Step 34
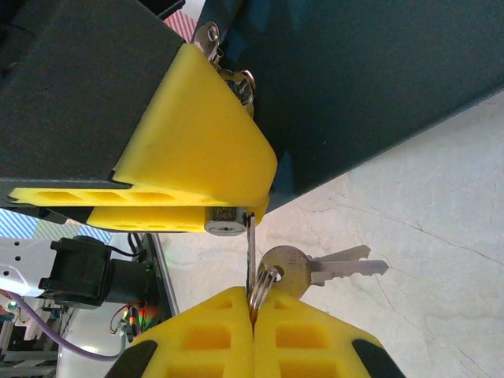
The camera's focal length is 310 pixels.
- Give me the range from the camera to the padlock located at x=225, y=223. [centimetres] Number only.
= 9.2
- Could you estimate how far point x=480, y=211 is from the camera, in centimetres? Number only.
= 16.4
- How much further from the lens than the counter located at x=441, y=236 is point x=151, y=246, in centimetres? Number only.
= 33.8
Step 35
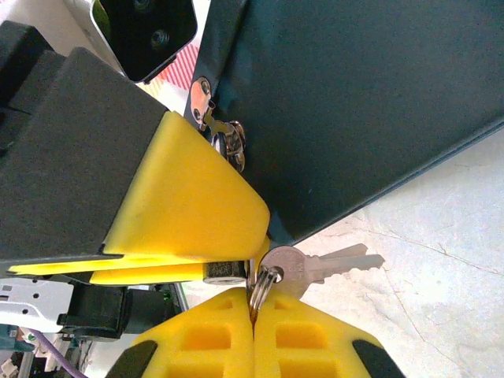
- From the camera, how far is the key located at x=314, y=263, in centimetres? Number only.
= 9.7
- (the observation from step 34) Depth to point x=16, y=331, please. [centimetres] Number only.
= 300.6
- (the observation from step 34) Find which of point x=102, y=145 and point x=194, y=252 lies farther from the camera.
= point x=194, y=252
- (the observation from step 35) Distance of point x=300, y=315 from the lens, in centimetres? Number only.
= 7.3
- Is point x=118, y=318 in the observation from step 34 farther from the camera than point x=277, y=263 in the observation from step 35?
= Yes.
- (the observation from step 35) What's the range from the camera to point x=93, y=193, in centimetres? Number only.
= 6.3
